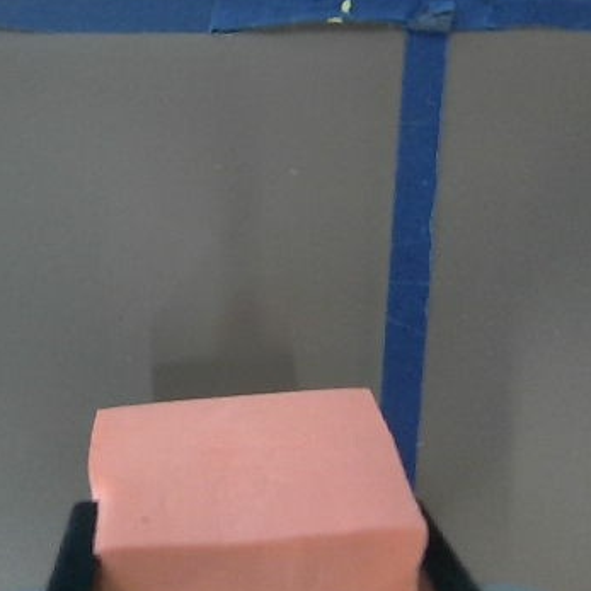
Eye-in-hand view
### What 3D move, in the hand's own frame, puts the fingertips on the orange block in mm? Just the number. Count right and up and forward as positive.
1, 14, -23

